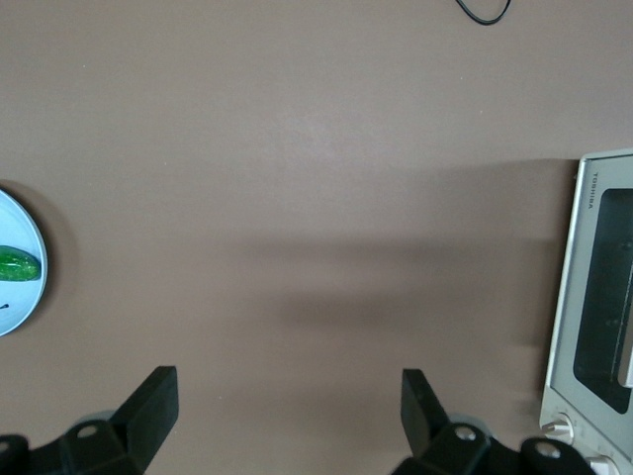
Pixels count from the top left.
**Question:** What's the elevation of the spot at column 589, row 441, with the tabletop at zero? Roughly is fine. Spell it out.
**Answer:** Twelve centimetres.

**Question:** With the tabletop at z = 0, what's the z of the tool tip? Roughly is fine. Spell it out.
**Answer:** Thirty-six centimetres.

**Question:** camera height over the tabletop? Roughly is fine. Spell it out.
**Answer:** Fifty-one centimetres.

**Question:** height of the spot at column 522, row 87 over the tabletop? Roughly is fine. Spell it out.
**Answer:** Zero centimetres.

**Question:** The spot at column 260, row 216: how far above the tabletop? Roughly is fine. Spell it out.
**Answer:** Zero centimetres.

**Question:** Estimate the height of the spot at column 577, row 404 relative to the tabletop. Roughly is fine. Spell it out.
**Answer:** Nine centimetres.

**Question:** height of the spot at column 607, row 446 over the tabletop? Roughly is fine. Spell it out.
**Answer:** Fourteen centimetres.

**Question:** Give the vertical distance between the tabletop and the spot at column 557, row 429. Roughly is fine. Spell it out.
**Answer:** Eight centimetres.

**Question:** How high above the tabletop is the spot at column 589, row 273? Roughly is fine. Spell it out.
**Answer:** Seven centimetres.

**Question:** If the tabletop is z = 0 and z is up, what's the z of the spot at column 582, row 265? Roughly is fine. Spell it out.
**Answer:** Six centimetres.

